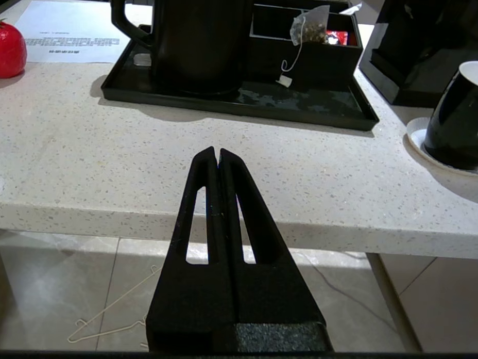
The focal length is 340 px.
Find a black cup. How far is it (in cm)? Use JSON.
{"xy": [473, 125], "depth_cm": 34.5}
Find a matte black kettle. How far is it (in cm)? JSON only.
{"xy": [195, 42], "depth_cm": 41.2}
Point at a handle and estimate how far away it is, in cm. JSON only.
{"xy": [122, 24], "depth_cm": 42.4}
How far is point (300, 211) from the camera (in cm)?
31.5
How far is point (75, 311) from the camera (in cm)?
105.9
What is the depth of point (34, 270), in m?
1.146
